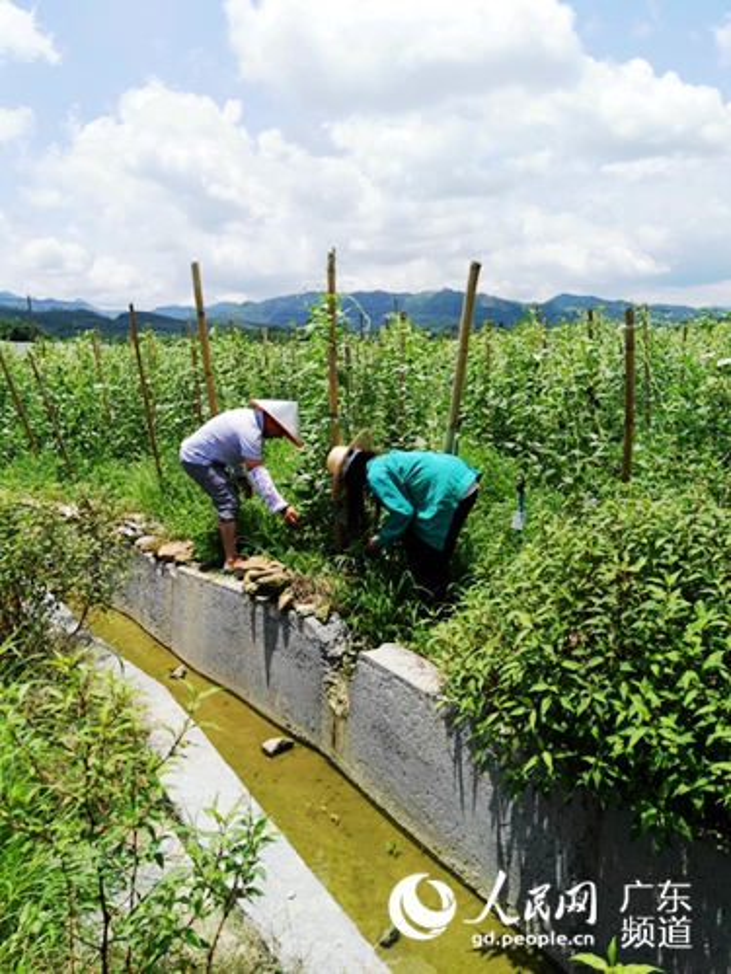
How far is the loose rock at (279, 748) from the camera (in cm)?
452.3
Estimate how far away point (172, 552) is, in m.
5.818
